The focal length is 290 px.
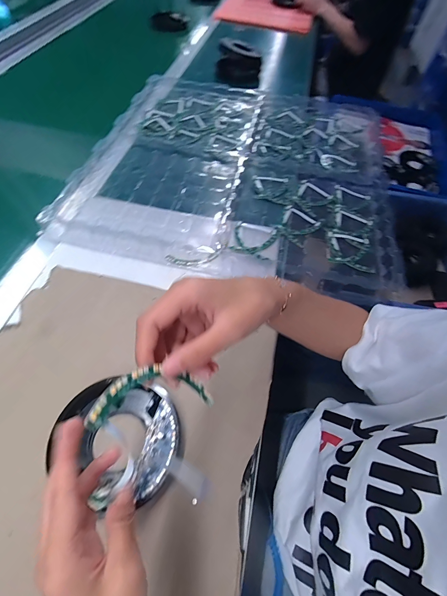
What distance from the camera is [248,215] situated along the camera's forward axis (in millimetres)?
513

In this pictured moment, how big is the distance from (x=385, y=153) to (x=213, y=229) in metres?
0.86

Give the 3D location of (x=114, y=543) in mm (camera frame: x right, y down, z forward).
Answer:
(-67, 152, 182)

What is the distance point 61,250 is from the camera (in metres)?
0.45

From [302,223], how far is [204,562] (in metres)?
0.47

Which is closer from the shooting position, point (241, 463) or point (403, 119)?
point (241, 463)

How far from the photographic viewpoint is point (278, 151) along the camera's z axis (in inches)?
24.23

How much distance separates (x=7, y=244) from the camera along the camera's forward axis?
2.517 feet

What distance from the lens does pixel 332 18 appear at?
0.94m

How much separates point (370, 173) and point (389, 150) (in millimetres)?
591

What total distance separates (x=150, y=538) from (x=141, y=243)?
1.189 ft

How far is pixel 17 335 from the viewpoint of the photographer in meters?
0.38

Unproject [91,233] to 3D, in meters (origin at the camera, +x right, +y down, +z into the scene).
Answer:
(-0.204, -0.100, 0.453)

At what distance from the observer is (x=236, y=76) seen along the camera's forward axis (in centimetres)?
77.1

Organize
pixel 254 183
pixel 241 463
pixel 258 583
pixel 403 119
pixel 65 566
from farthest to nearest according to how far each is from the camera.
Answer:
pixel 403 119
pixel 254 183
pixel 258 583
pixel 241 463
pixel 65 566

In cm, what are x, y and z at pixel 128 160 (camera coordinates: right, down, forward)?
(-18.8, -27.3, 58.3)

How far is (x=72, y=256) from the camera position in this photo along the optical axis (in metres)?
0.44

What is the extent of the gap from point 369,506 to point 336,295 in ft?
0.87

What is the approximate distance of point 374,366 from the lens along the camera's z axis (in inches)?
12.04

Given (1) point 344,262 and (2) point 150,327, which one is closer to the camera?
(2) point 150,327

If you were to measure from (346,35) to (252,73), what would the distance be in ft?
1.54

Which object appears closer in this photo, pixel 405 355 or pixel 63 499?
pixel 63 499

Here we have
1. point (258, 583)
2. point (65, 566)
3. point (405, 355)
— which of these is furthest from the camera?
point (258, 583)
